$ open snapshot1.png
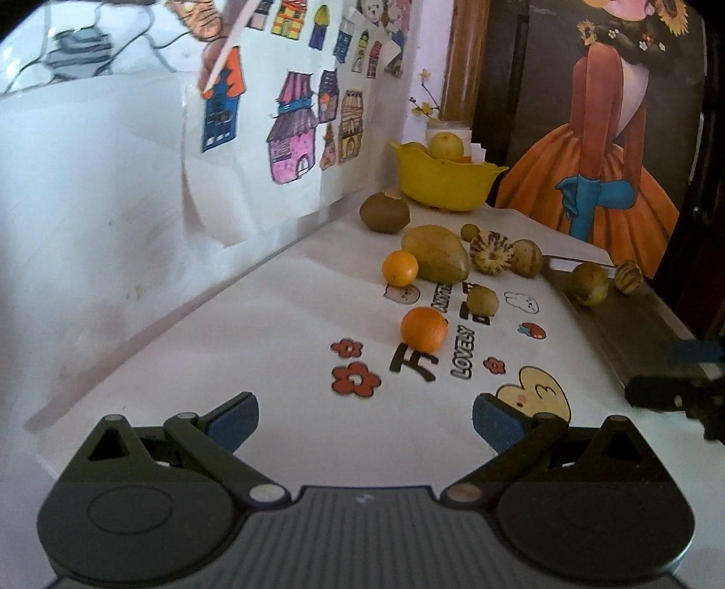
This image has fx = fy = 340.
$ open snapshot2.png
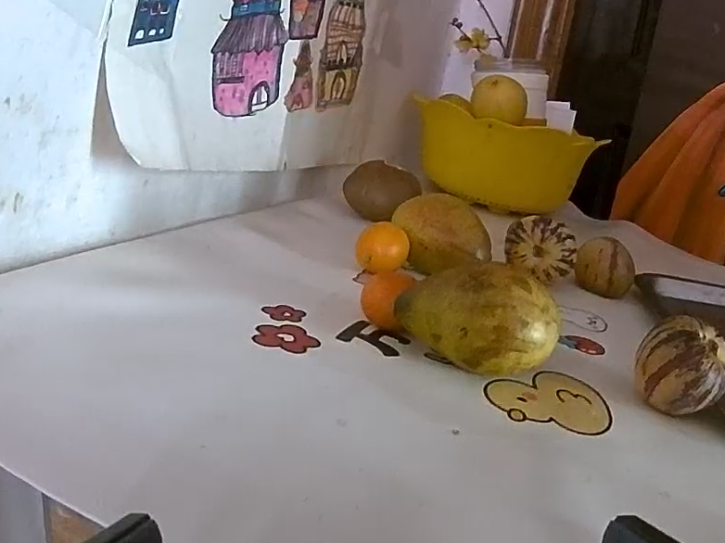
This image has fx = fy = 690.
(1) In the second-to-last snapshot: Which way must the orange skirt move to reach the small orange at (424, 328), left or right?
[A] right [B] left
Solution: B
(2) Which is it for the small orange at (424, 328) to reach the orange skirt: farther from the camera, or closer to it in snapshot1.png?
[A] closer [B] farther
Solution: B
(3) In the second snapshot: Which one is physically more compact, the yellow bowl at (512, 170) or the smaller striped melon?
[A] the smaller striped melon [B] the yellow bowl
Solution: A
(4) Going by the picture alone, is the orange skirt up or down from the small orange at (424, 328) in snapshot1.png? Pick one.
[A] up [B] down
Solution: A
